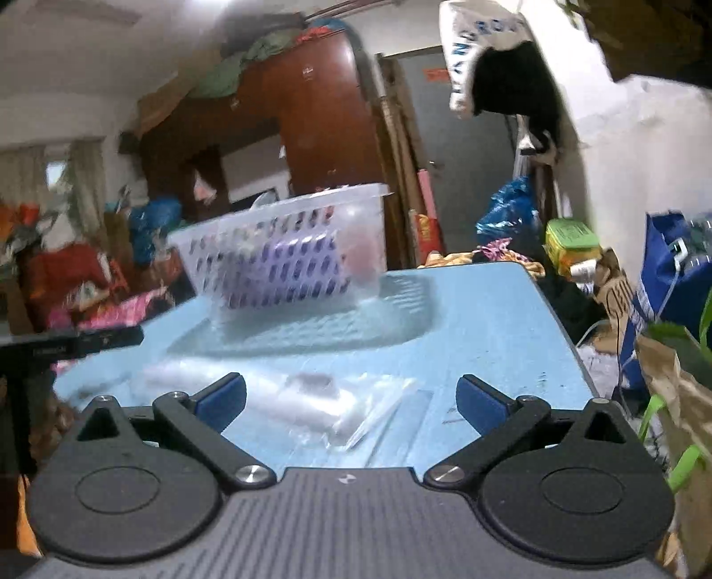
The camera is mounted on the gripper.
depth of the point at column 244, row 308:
39.2 cm
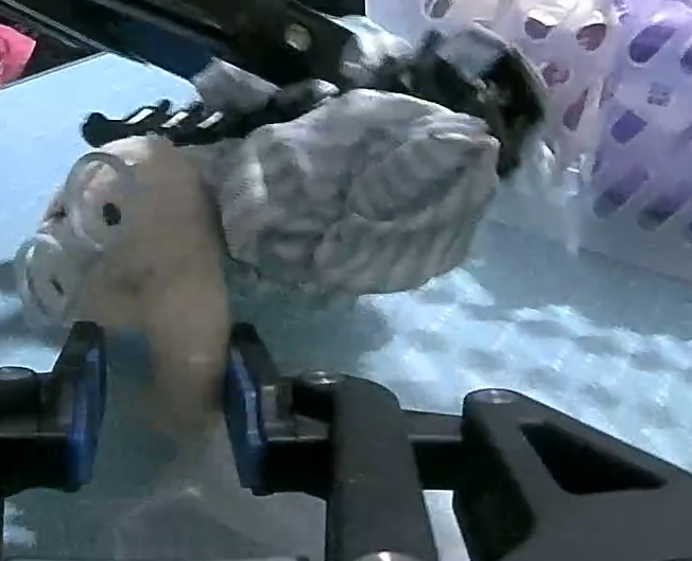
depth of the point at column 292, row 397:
10.9 cm
